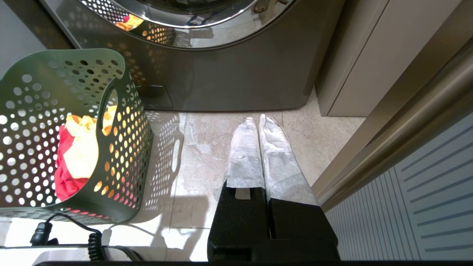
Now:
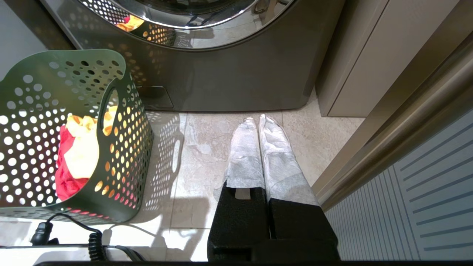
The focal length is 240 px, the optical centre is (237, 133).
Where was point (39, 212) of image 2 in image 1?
[39, 212]
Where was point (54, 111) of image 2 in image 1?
[54, 111]
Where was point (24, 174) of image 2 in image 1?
[23, 174]
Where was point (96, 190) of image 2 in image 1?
[95, 190]
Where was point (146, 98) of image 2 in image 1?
[145, 97]
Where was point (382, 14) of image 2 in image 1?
[383, 13]
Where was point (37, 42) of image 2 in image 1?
[36, 42]
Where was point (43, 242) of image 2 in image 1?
[43, 243]
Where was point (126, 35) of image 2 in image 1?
[125, 34]
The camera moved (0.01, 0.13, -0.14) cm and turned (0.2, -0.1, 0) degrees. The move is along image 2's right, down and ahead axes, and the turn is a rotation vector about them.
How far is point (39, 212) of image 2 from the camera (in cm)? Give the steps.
In image 1: (39, 212)
Lens distortion: small
With the camera's turn undone = (39, 212) rotated by (-0.2, 0.1, 0) degrees = (39, 213)
Parallax in y = 213 - 212 = 1 px, too small to triangulate
Depth by eye ≈ 43.6 cm
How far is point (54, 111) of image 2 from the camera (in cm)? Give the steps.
In image 1: (54, 111)
Lens distortion: small
With the camera's turn undone = (54, 111) rotated by (-0.2, 0.1, 0) degrees = (55, 112)
Parallax in x = 55 - 54 = 1 px, too small to triangulate
Depth by eye ≈ 65.1 cm
